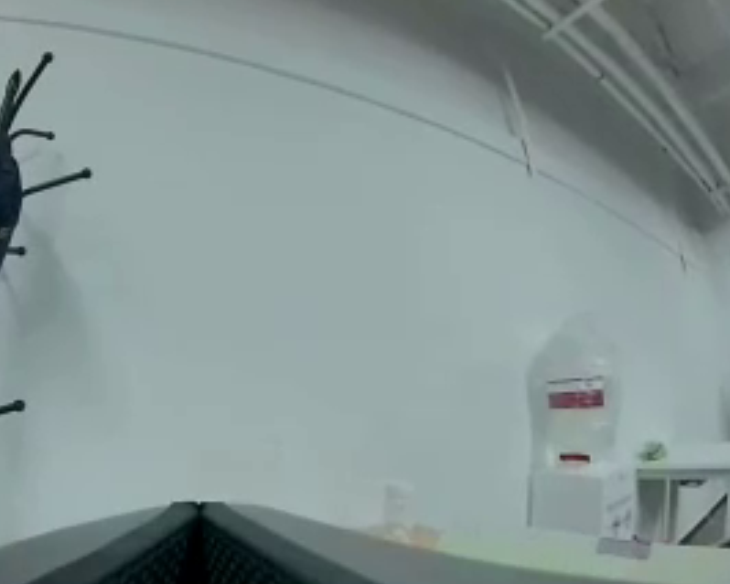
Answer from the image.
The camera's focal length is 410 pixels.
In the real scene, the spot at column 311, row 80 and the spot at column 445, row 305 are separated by 0.86 meters, point to point.
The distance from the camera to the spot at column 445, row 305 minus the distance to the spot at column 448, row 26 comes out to -0.65 meters.
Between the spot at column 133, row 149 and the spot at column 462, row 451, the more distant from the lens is the spot at column 462, row 451.
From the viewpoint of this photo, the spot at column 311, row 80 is 1.34 meters away.
